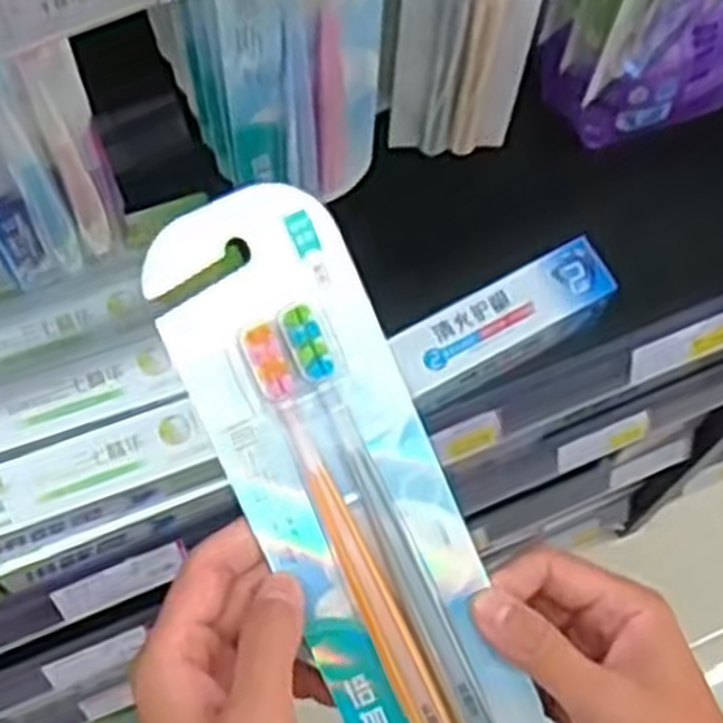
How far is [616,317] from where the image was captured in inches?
37.36

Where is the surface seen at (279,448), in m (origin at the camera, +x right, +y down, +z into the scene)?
(-0.029, 0.031, 0.379)

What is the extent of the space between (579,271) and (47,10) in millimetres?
498

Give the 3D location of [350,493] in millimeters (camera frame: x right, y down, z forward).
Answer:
(-4, 48, 381)

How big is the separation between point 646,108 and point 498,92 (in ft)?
1.038

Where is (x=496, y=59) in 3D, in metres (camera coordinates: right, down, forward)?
(0.063, -0.139, 0.524)

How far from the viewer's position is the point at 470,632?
15.39 inches

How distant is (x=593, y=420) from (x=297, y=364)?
0.635 meters

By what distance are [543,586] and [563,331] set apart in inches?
15.17

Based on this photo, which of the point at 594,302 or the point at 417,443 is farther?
the point at 594,302

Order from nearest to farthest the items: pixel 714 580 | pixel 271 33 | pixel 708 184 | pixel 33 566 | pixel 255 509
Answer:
pixel 255 509, pixel 271 33, pixel 33 566, pixel 708 184, pixel 714 580

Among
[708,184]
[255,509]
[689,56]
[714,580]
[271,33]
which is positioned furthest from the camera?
[714,580]

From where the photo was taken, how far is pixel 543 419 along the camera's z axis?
939 millimetres

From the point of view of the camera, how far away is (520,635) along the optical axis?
385 millimetres

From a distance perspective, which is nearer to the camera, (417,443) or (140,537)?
(417,443)

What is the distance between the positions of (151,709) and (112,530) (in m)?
0.344

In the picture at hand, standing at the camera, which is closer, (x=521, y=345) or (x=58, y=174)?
(x=58, y=174)

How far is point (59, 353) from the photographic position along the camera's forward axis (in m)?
0.667

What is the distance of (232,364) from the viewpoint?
1.230ft

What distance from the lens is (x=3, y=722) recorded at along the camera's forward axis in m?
1.043

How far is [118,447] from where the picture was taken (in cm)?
64.4

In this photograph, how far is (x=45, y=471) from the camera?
637 millimetres

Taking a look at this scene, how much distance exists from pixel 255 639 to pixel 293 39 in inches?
9.43
